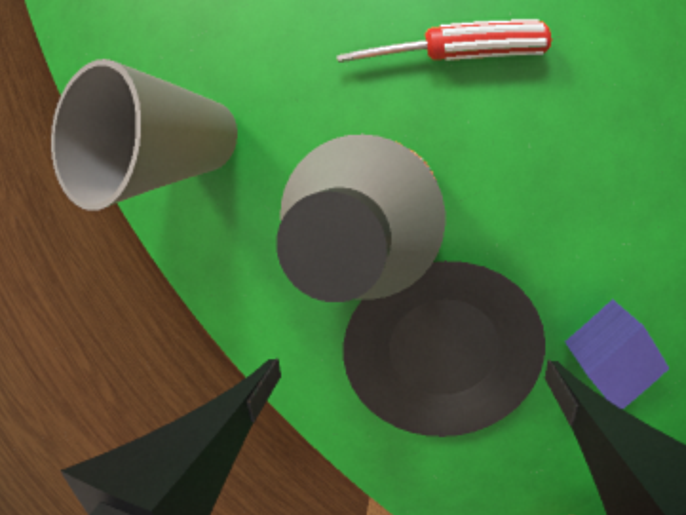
The distance between the lens and the block @ 618,354 is 19 centimetres.
The photo places the spot at 685,137 at a depth of 18 centimetres.
In camera coordinates, the plate @ 445,350 has a depth of 26 centimetres.
The camera sees the cup @ 109,132 at a depth of 19 centimetres.
In the comparison between the bottle @ 348,230 and the screwdriver @ 472,40, the closer to the camera is the bottle.
Seen from the camera, the spot at 593,122 lies at a depth of 20 centimetres.
